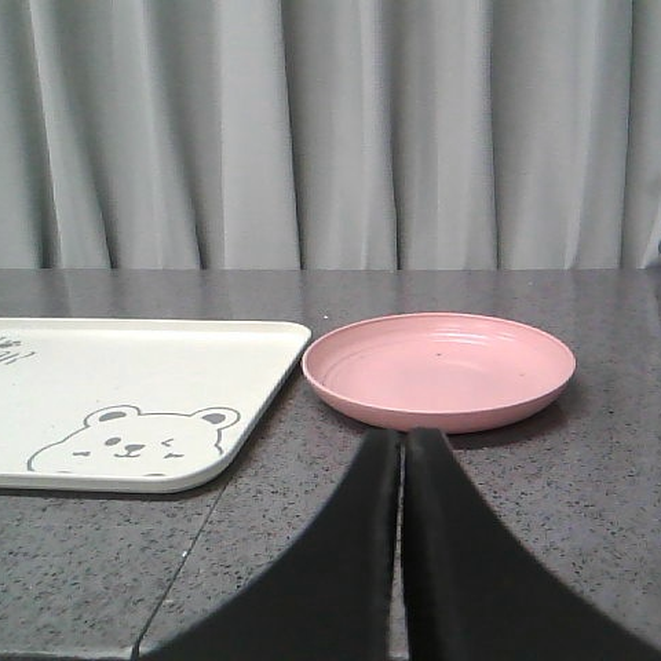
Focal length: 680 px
[INFO] required lateral move for the pink plate at (452, 372): right
[INFO] the tray at (94, 405) lateral offset from jaws (cm; count right as positive): -21.5
[INFO] remaining stroke from the jaw tips to the pink plate at (452, 372) (cm): 37.7
